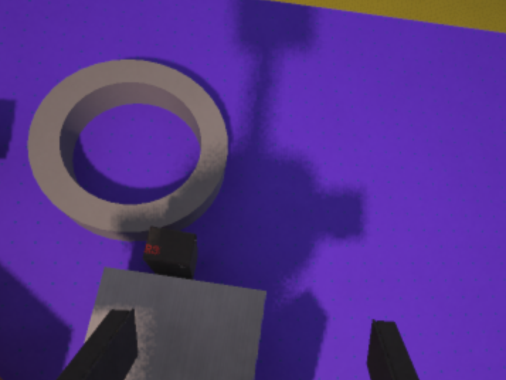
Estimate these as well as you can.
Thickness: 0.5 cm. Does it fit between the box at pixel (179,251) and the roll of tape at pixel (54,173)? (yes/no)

yes

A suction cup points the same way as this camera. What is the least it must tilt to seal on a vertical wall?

approx. 70°

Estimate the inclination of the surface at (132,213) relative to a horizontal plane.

approx. 0°

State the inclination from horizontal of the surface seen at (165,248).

approx. 0°

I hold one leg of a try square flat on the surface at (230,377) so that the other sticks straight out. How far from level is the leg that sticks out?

approx. 90°

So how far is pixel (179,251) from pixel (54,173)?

approx. 9.1 cm

